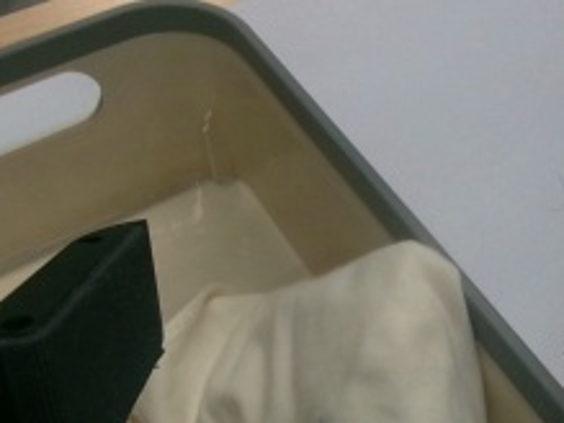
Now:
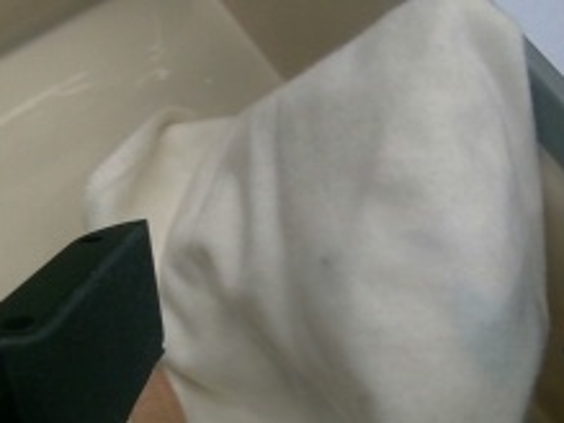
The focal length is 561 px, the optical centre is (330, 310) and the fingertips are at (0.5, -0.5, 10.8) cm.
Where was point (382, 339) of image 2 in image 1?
out of view
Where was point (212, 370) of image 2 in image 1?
out of view
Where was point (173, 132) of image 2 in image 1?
[216, 303]
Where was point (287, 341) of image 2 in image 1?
out of view
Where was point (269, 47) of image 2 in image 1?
[296, 243]
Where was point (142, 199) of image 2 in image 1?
[188, 354]
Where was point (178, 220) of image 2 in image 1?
[215, 372]
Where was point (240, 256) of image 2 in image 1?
[262, 409]
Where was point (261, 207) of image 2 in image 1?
[280, 373]
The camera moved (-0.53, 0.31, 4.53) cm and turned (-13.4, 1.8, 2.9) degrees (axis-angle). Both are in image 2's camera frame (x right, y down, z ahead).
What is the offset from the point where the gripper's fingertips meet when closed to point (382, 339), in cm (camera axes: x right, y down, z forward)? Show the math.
In image 1: out of view, so can't triangulate
Estimated depth ≈ 9.1 cm
Right of the camera = (x − centre x) × depth / focal length = (382 − 330) × 9.1 / 561 = 0.8 cm
Down from the camera = (y − centre y) × depth / focal length = (339 − 310) × 9.1 / 561 = 0.5 cm
From the fingertips = (right, down, depth) − fingertips = (0.8, 0.5, 9.1) − (0.5, -0.5, 10.8) = (0.3, 1.0, -1.7) cm
Would the fingertips close on that exact spot? yes
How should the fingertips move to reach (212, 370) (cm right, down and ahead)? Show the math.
In image 1: out of view, so can't triangulate
Estimated depth ≈ 14.4 cm
Right of the camera = (x − centre x) × depth / focal length = (212 − 330) × 14.4 / 561 = -3.0 cm
Down from the camera = (y − centre y) × depth / focal length = (370 − 310) × 14.4 / 561 = 1.5 cm
From the fingertips = (right, down, depth) − fingertips = (-3.0, 1.5, 14.4) − (0.5, -0.5, 10.8) = (-3.5, 2.0, 3.6) cm
Would the fingertips close on that exact spot? no
